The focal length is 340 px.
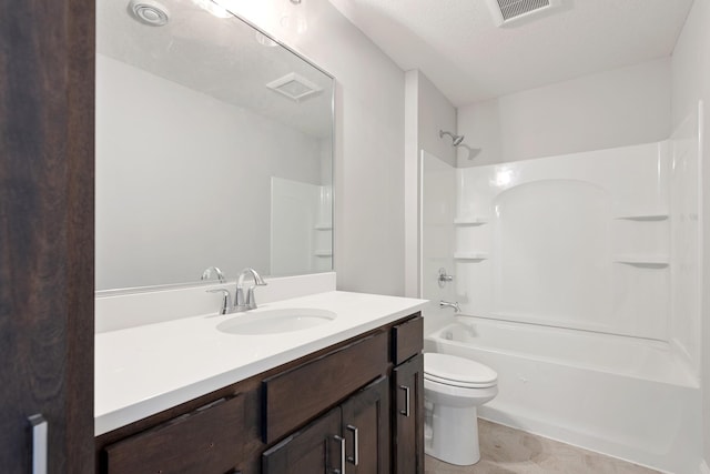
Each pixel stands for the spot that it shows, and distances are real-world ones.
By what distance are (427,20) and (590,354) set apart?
8.34ft

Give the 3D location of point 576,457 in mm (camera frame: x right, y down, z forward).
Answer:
(1218, 1215, 1894)

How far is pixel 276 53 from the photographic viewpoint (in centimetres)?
151

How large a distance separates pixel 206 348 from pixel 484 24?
7.24 feet

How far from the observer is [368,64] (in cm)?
211

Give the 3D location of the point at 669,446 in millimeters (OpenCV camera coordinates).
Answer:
(1615, 1077, 1768)

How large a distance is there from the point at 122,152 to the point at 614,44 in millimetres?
2834

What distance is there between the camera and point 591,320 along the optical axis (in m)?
2.60

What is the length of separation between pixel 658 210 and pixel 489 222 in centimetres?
112

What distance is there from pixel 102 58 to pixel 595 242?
3.10 metres

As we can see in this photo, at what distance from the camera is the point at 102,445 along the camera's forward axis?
0.51 meters

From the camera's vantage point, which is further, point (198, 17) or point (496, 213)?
point (496, 213)

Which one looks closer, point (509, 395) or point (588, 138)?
point (509, 395)

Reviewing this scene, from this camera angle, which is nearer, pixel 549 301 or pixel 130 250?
pixel 130 250

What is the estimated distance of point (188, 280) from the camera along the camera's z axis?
1185mm

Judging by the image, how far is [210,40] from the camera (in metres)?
1.26

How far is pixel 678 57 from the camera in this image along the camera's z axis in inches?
85.2

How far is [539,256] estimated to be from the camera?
2.84 meters

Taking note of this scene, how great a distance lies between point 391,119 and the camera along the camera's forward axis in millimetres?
2311

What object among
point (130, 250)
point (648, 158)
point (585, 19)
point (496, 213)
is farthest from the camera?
point (496, 213)

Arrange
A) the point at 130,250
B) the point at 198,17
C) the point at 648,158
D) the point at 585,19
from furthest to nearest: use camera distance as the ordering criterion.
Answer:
1. the point at 648,158
2. the point at 585,19
3. the point at 198,17
4. the point at 130,250

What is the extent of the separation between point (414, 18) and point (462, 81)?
93 centimetres

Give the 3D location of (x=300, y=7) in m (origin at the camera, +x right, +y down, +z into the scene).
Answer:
(-0.26, -1.08, 1.61)
